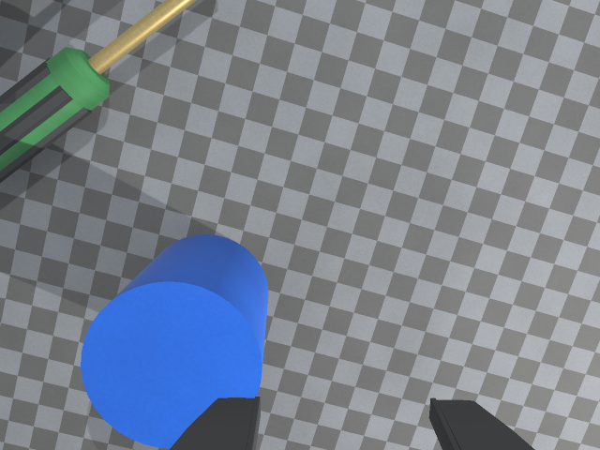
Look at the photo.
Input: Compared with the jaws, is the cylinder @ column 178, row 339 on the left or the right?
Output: left
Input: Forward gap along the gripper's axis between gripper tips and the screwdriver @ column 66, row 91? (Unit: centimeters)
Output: 5.9
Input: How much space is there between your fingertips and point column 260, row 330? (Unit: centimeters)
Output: 3.6
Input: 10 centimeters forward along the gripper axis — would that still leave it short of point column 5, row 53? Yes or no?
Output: No
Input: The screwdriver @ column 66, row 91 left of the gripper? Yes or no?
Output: Yes
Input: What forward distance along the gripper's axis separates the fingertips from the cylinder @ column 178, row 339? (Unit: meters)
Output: 0.019
